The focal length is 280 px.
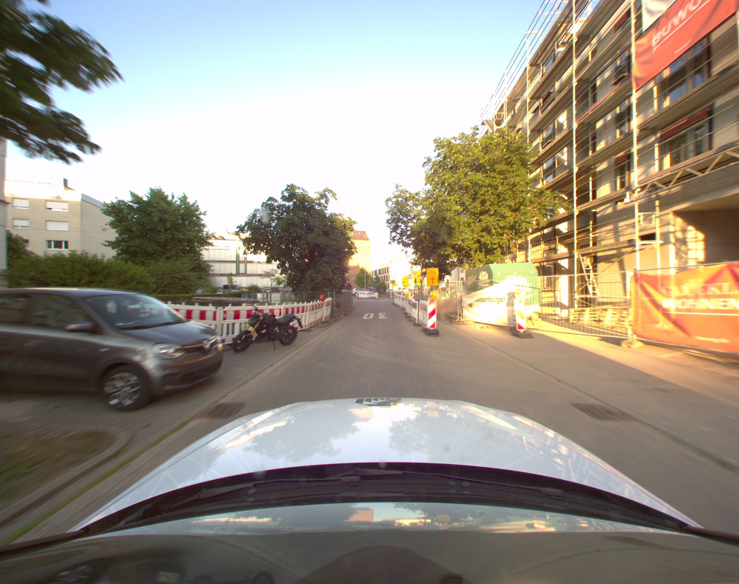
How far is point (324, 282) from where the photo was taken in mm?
16031

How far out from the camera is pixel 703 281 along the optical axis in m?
5.79

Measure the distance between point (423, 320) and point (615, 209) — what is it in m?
9.87

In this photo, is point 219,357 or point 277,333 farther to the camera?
point 277,333

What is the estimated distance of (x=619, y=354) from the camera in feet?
20.7

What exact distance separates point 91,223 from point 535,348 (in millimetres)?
61652

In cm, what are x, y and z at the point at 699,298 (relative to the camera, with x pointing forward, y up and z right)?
(581, -13, 698)

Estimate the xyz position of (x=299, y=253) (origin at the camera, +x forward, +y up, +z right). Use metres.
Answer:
(17.38, 2.34, -4.25)

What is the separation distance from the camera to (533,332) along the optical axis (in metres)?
9.72

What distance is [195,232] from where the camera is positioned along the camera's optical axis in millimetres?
28162

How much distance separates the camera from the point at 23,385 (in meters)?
4.00

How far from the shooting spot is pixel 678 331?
20.4ft

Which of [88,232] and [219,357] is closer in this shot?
[219,357]

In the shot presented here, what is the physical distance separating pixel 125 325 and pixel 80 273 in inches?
401

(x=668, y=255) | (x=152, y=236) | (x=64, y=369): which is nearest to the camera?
(x=64, y=369)

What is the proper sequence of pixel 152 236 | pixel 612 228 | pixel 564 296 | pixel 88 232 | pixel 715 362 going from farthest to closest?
pixel 88 232
pixel 152 236
pixel 564 296
pixel 612 228
pixel 715 362

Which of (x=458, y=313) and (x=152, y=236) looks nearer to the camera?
(x=458, y=313)

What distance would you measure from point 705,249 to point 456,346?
33.7ft

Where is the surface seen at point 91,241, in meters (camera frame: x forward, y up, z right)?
(44.66, 7.67, -43.01)

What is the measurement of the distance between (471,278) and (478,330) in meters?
4.28

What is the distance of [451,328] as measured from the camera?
38.3ft

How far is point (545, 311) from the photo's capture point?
57.7ft

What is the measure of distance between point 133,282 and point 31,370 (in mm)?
10076
